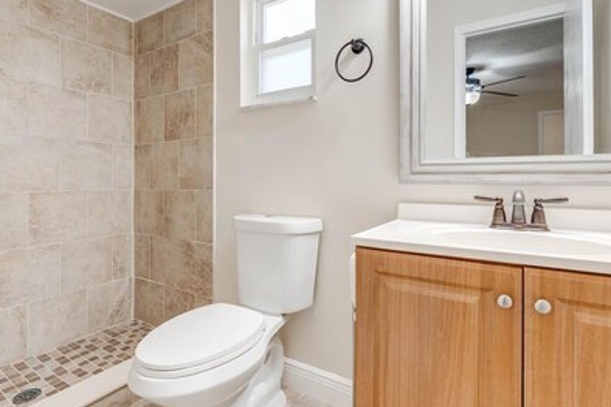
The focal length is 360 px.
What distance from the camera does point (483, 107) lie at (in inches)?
49.9

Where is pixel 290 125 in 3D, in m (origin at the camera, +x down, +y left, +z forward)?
(-0.38, 0.07, 1.66)

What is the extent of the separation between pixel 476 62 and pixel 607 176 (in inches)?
21.0

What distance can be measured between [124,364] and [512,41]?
2138mm

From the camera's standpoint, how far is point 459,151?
4.26 ft

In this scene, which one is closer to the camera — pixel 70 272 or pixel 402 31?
pixel 402 31

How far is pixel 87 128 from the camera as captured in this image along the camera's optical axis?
2.07 meters

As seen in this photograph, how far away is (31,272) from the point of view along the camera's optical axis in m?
1.88

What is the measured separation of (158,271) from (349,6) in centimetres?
181

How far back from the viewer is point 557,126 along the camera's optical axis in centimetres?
116

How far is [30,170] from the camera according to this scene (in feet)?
6.08

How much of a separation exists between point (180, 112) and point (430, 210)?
1.50 meters

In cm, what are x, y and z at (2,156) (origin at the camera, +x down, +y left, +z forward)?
(-25, 152, 175)

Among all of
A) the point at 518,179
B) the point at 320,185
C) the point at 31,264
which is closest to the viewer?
the point at 518,179

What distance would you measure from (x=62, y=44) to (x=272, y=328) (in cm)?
192

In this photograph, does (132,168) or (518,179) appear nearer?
(518,179)

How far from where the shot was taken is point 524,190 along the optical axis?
3.91ft

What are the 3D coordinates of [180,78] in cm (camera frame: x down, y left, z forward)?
(-74, 73, 204)

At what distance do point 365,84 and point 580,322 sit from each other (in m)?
1.05

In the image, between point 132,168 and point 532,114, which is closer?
point 532,114

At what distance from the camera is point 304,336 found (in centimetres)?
169

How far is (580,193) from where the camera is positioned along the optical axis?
1.12 m

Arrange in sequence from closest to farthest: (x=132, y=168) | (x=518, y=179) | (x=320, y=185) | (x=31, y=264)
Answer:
(x=518, y=179) → (x=320, y=185) → (x=31, y=264) → (x=132, y=168)
